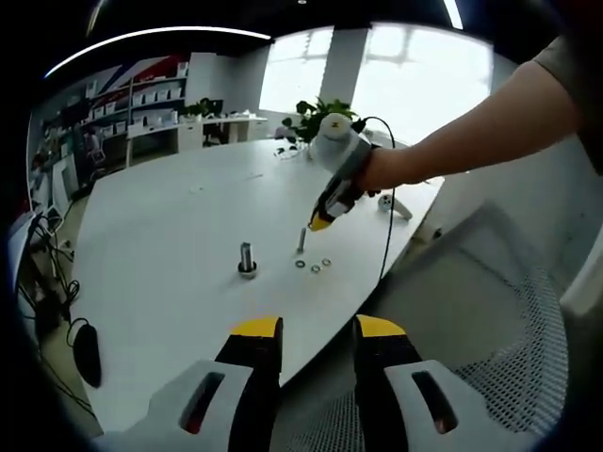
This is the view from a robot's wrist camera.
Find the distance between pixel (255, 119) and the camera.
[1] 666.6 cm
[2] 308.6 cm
2
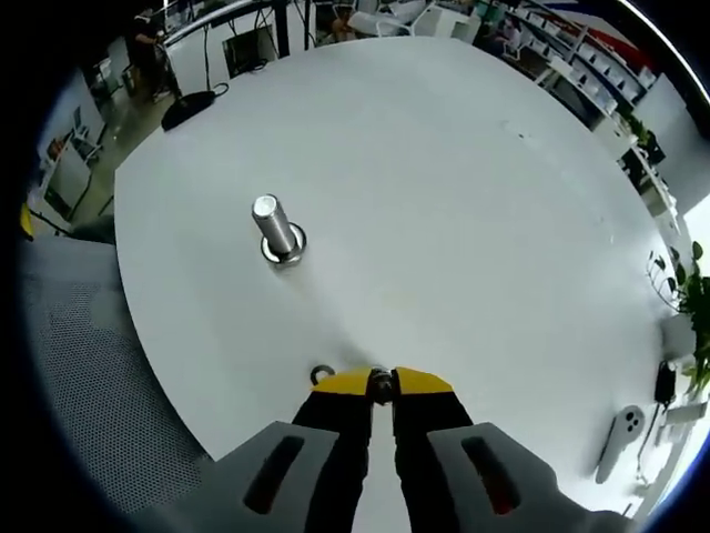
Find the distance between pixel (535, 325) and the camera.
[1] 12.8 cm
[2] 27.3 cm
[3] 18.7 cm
3
